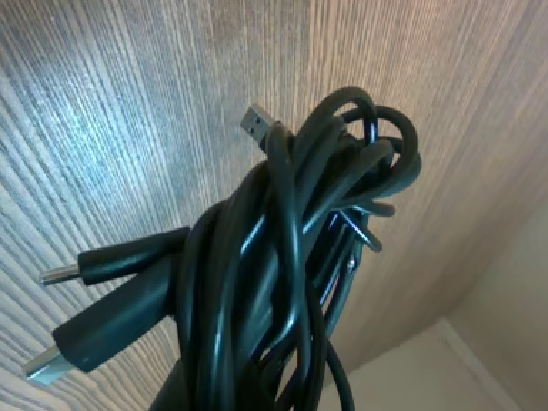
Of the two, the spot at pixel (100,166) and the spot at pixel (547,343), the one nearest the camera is the spot at pixel (100,166).
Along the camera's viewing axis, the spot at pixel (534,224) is 26.8 inches out.
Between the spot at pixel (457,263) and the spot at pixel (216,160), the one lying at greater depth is the spot at pixel (457,263).
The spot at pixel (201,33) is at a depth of 7.2 inches.
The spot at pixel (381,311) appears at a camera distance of 26.3 inches.
